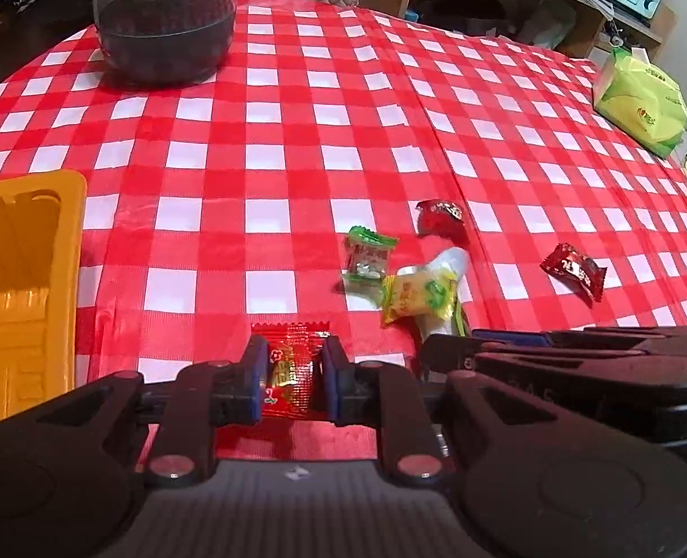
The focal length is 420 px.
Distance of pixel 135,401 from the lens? 8.4 cm
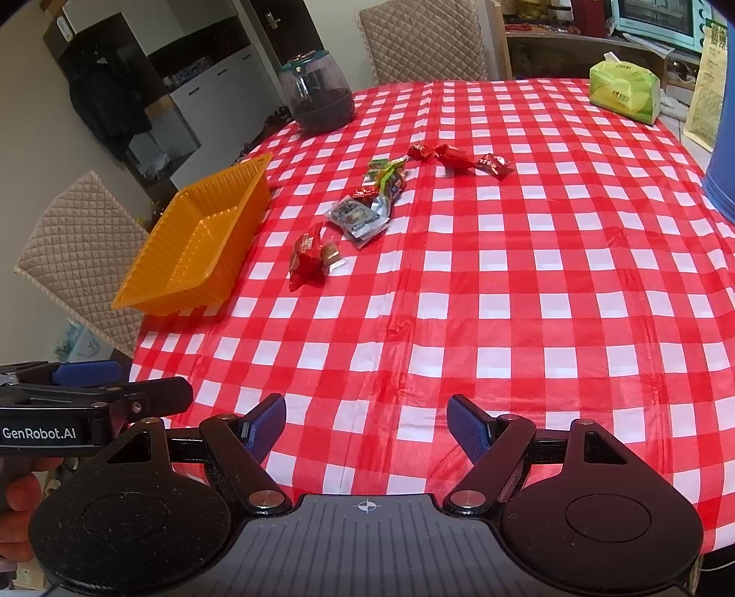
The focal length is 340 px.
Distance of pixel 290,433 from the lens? 28.1 cm
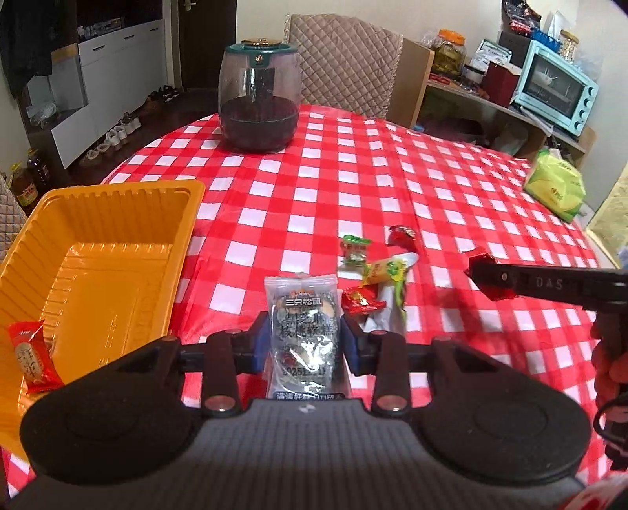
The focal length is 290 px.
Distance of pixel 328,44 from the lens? 88.1 cm
